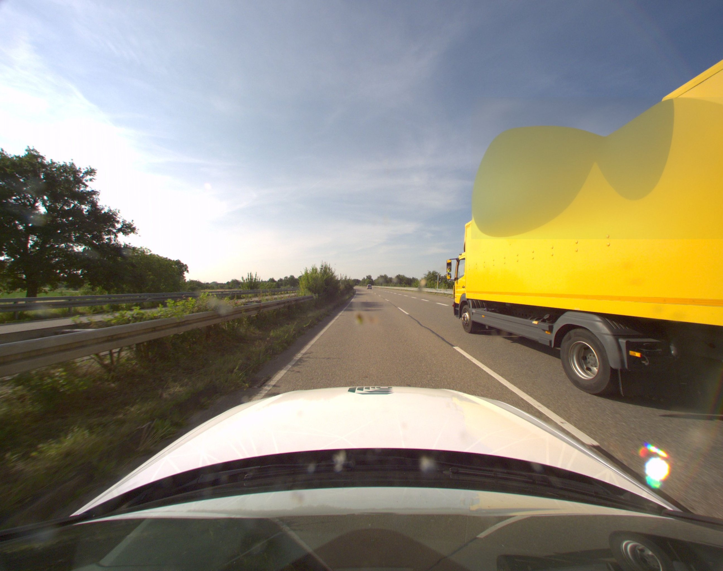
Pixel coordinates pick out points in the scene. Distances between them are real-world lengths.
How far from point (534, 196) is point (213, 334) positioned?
23.4ft

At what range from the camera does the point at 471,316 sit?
8.23 meters

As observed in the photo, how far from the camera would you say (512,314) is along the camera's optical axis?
611cm

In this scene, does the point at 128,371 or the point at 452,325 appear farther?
the point at 452,325

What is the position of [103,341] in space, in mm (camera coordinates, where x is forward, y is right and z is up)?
(3468, -3366, -723)

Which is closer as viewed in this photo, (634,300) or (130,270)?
(634,300)

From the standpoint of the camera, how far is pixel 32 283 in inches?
1046

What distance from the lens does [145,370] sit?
13.4 feet

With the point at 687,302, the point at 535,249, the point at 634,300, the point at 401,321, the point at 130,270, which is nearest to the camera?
the point at 687,302

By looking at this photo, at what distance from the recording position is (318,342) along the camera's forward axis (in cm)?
734

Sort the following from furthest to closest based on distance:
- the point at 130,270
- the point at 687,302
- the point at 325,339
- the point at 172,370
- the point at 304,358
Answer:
the point at 130,270, the point at 325,339, the point at 304,358, the point at 172,370, the point at 687,302

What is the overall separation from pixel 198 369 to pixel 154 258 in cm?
6655

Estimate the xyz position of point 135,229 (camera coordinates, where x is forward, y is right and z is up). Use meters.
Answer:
(30.10, -25.68, 6.00)

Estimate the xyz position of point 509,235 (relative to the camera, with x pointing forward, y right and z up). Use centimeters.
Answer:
(564, 298, 100)

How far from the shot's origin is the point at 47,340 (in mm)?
2799

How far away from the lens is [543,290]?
4554 mm

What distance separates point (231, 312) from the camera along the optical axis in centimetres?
679

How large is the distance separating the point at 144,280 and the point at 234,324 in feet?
107

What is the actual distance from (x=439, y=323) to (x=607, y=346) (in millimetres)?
6959

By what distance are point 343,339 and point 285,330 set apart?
173 cm

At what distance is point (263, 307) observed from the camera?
866cm

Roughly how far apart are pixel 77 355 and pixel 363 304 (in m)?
18.8

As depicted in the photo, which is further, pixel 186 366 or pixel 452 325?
pixel 452 325
